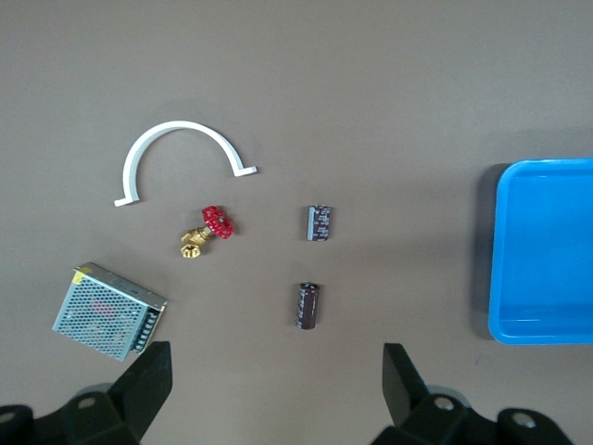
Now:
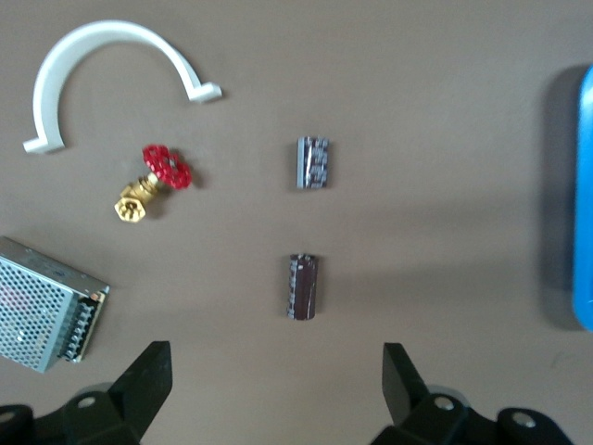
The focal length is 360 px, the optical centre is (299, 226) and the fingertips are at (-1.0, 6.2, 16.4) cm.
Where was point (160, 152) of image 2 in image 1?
[213, 212]
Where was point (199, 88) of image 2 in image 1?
[242, 169]
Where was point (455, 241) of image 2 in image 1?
[414, 278]
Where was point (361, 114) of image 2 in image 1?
[354, 189]
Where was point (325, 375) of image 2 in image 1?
[321, 367]
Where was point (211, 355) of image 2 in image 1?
[239, 351]
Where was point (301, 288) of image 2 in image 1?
[307, 307]
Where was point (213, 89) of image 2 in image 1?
[251, 169]
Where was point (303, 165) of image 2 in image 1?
[312, 225]
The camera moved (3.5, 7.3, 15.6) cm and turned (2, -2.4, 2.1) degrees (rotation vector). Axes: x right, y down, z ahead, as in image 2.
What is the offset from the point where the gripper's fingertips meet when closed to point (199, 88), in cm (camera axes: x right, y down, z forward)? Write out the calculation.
In image 1: (242, 169)
Lens distortion: small
Corrected for the turn = (242, 169) rotated by (-2, 2.4, -2.1) degrees = (256, 184)
Shift in y = 184 - 88 = 96 px
Pixels from centre = 184 - 226 = -42 px
Depth = (focal length * move down - pixels from centre * move ahead) / shift = (360 * 7.3 - (-42) * 15.6) / 96 = (2628 - (-655.2)) / 96 = 3283.2 / 96 = 34.2 cm
Right of the camera = (x - centre x) * depth / focal length = (199 - 299) * 34.2 / 360 = -9.5 cm
Down from the camera = (y - centre y) * depth / focal length = (88 - 226) * 34.2 / 360 = -13.1 cm
Offset = (right, down, depth) - fingertips = (-9.5, -13.1, 34.2) - (-1.0, 6.2, 16.4) = (-8.5, -19.3, 17.8) cm
If I closed now, would that point be between the fingertips? no
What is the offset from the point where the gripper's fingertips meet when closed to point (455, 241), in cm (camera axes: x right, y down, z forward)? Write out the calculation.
In image 1: (414, 278)
Lens distortion: small
Corrected for the turn = (414, 278) rotated by (-2, 2.4, -2.1) degrees = (434, 287)
Shift in y = 287 - 241 = 46 px
Pixels from centre = 287 - 226 = 61 px
Depth = (focal length * move down - pixels from centre * move ahead) / shift = (360 * 7.3 - 61 * 15.6) / 46 = (2628 - 951.6) / 46 = 1676.4 / 46 = 36.4 cm
Right of the camera = (x - centre x) * depth / focal length = (455 - 299) * 36.4 / 360 = 15.8 cm
Down from the camera = (y - centre y) * depth / focal length = (241 - 226) * 36.4 / 360 = 1.5 cm
Offset = (right, down, depth) - fingertips = (15.8, 1.5, 36.4) - (-1.0, 6.2, 16.4) = (16.8, -4.7, 20.0) cm
If I closed now, would that point be between the fingertips? no
